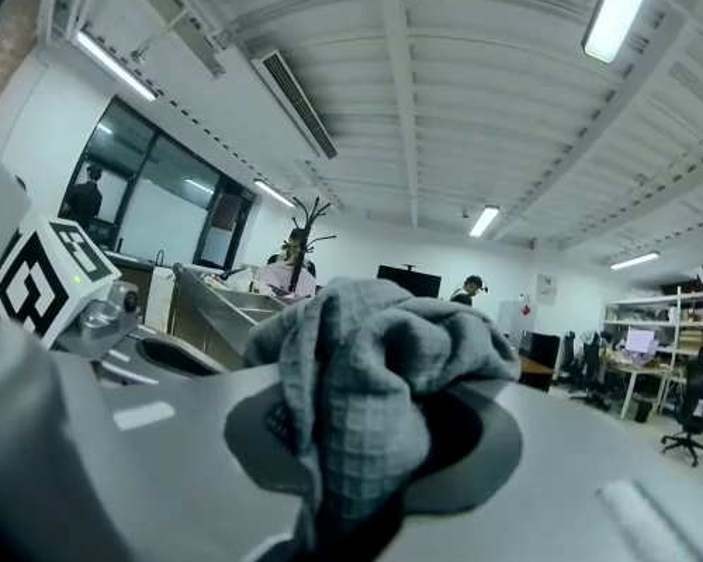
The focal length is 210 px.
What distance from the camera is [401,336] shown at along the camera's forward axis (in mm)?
77

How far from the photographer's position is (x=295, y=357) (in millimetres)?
79

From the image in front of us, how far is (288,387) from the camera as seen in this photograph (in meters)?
0.080

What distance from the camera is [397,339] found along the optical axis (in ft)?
0.255

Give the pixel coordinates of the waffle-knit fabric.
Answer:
(357, 370)
